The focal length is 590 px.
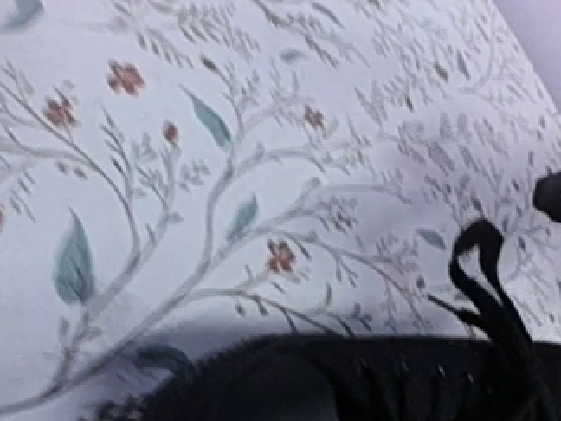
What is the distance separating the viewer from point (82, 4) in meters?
0.23

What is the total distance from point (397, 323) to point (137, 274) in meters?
0.13

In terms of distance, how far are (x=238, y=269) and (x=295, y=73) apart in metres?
0.13

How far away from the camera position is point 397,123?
34.9 cm

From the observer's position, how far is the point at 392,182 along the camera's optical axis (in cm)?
31.7

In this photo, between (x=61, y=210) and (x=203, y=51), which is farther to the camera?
(x=203, y=51)

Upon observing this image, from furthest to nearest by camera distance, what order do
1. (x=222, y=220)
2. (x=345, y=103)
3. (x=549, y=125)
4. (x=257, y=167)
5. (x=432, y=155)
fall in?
(x=549, y=125) → (x=432, y=155) → (x=345, y=103) → (x=257, y=167) → (x=222, y=220)

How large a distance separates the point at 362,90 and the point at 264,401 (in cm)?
23.0

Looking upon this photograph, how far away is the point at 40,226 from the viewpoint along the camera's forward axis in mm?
178

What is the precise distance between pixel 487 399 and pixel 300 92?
0.574 ft

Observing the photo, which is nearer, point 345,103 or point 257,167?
point 257,167

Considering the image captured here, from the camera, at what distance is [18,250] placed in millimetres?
170

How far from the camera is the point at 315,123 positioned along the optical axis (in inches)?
11.65

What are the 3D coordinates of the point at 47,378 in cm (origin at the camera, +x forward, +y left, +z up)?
(15.8, 6.8, -4.7)

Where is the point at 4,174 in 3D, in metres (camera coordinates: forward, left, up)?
(0.177, 0.089, 0.013)

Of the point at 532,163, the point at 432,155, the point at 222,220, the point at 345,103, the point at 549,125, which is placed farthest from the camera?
the point at 549,125

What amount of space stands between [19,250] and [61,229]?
1.7 centimetres

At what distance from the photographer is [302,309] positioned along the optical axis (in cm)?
23.5

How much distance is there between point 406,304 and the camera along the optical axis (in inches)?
11.07

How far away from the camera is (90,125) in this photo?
0.679 feet

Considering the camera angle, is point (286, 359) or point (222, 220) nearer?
point (286, 359)

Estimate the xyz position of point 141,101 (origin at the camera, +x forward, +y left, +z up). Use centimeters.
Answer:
(22.7, 5.5, 4.4)

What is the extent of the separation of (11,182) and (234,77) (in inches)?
4.91
